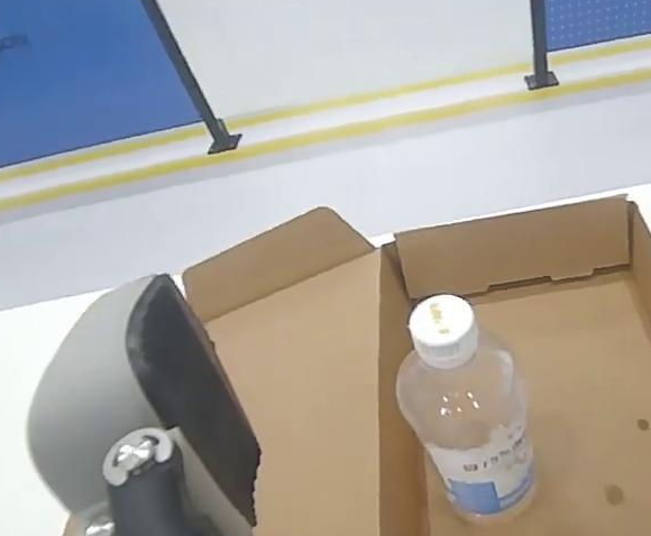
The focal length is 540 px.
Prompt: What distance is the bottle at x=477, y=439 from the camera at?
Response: 0.26 meters

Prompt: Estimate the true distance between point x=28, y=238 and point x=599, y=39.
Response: 2.57 meters

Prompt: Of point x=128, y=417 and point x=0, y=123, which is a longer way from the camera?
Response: point x=0, y=123

